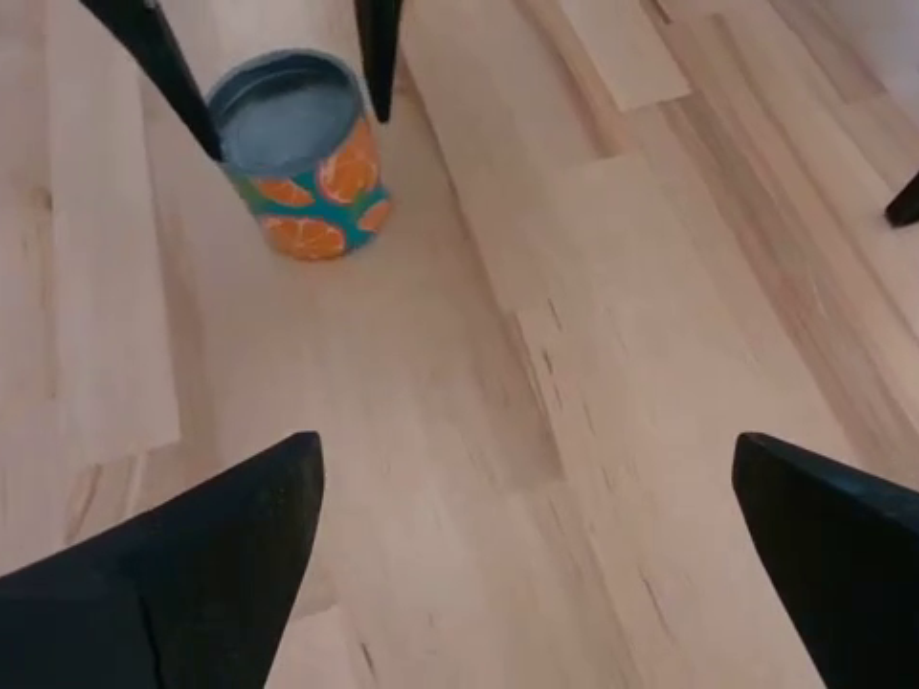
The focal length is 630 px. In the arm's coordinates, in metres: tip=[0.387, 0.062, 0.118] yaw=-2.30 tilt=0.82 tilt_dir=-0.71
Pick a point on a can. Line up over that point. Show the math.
Can: at (299, 152)
Where the gripper would land: (521, 558)
Gap right in the image ≈ -0.083 m
Gap up in the image ≈ 0.142 m
Image right, in the arm's axes = (cos(yaw), sin(yaw)) = (cos(-2.30), sin(-2.30)) = (-0.666, -0.746)
Image up, in the arm's axes = (-sin(yaw), cos(yaw)) = (0.746, -0.666)
Move = gap right × image right + gap up × image up = -0.083 × (-0.666, -0.746) + 0.142 × (0.746, -0.666) = (0.161, -0.033) m
Goal = tip + move = (0.387, 0.062) + (0.161, -0.033) = (0.548, 0.029) m
Length of the move = √(0.161² + (-0.033)²) = 0.164 m
Already lined up (within 0.02 m)? 0.164 ≥ 0.02, so no
